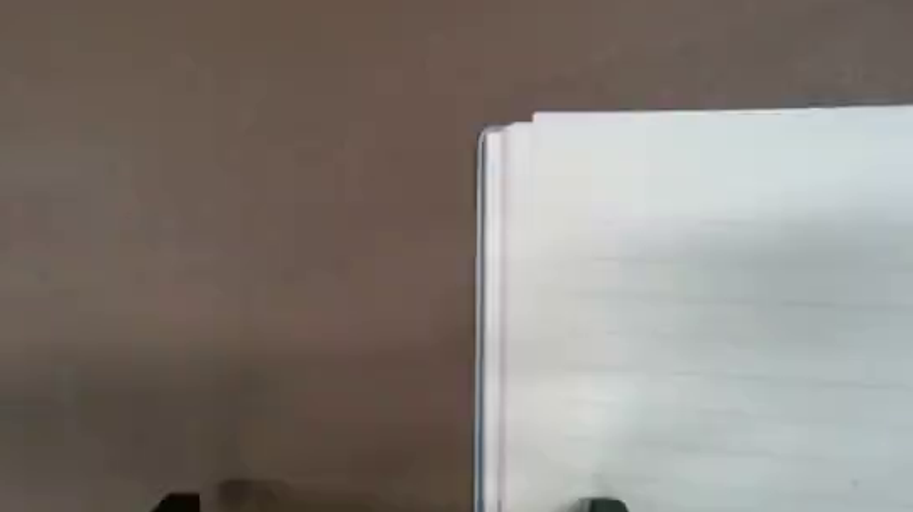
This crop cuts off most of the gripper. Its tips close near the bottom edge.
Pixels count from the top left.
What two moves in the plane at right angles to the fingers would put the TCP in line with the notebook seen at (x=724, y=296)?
7.0 cm right and 5.2 cm up
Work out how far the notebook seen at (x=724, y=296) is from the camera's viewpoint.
13.8 cm
